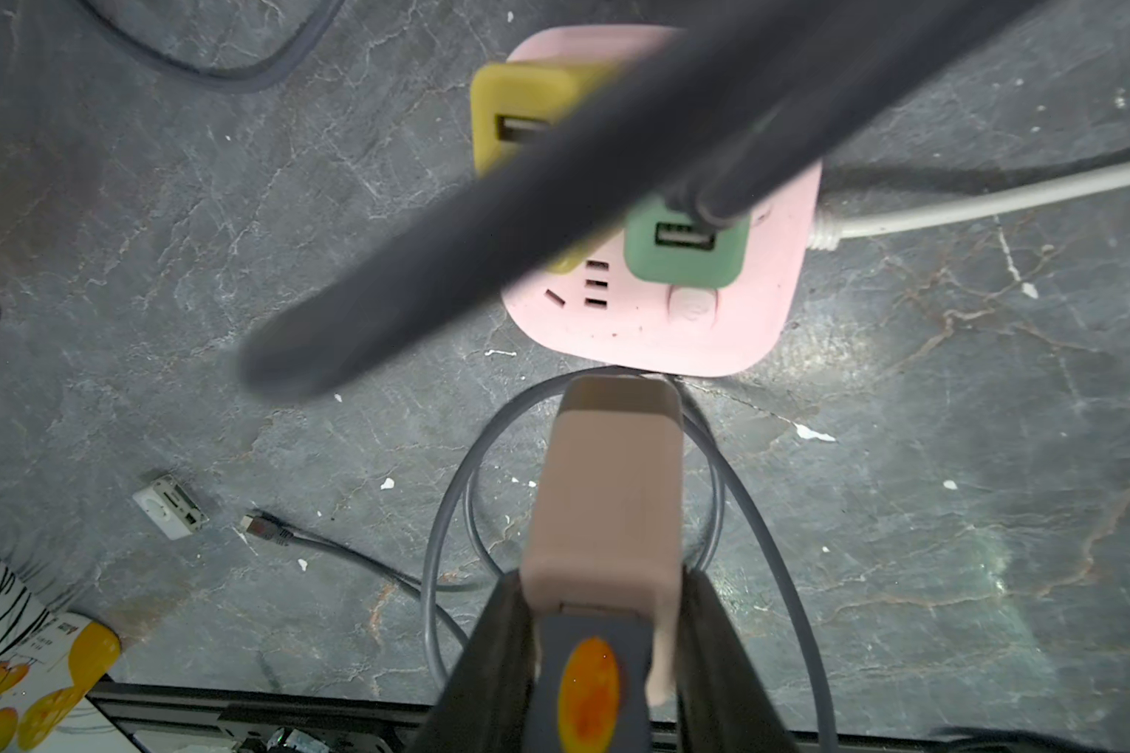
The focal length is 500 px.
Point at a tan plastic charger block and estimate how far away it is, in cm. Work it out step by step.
Pixel: (605, 529)
Opposite edges: (529, 533), (680, 543)
Size in the image = √((680 − 529)² + (543 − 533)²) = 151 px
Physical size ≈ 2.5 cm
Depth = focal length × physical size / size in the image = 500 × 2.5 / 151 = 8.3 cm
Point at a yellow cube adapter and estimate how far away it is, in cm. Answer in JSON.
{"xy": [526, 96], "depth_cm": 9.9}
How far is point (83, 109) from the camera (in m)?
0.222
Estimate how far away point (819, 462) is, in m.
0.205
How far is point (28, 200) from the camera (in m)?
0.254
